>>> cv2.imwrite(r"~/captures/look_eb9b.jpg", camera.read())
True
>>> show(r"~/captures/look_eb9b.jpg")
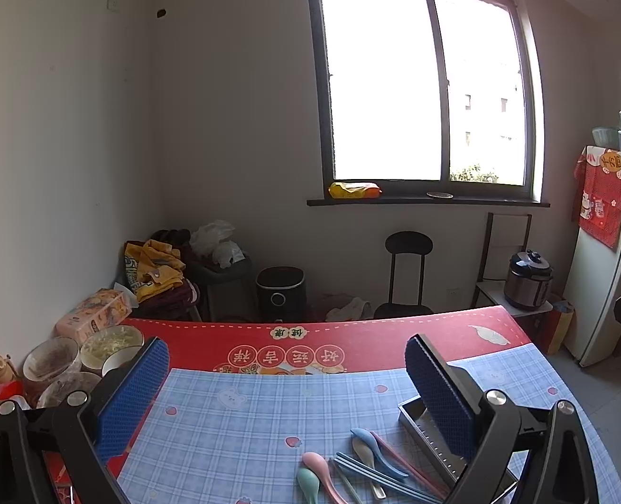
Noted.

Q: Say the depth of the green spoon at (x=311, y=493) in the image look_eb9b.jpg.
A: 0.346 m
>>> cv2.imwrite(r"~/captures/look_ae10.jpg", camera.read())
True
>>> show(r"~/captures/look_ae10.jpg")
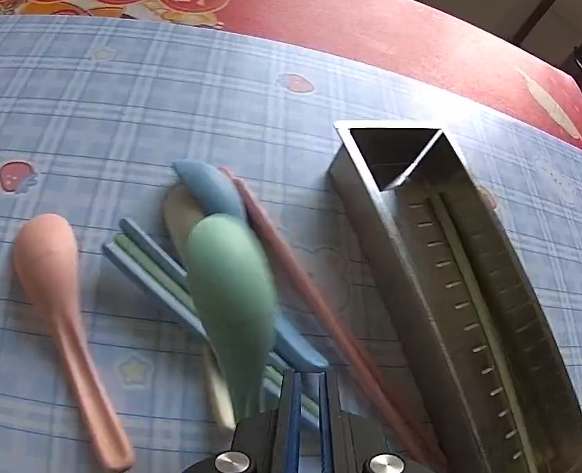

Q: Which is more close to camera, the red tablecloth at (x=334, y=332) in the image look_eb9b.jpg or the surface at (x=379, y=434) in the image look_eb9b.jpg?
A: The surface at (x=379, y=434) in the image look_eb9b.jpg
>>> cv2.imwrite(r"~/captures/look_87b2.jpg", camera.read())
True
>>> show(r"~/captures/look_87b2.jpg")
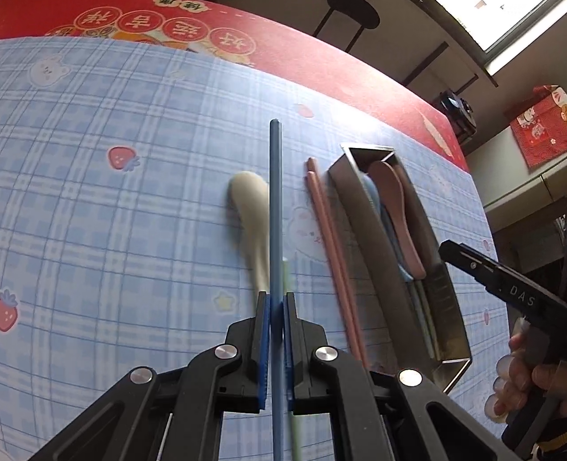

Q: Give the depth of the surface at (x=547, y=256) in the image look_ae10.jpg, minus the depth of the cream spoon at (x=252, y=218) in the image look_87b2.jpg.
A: 0.109 m
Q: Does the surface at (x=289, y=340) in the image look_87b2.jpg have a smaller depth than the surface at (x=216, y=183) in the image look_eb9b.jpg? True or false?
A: True
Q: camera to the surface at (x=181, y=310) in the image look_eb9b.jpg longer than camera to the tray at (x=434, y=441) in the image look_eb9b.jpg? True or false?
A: True
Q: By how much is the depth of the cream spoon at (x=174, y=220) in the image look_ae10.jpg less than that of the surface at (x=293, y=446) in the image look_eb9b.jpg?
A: 0.222 m
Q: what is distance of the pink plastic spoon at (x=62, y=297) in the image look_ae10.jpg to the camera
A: 0.189 m
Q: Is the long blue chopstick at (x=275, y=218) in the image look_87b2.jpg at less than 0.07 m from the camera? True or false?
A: False
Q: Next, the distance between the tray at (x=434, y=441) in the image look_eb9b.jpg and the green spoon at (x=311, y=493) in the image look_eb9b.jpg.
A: 0.246 m
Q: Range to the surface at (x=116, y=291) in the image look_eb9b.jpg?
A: 0.822 m
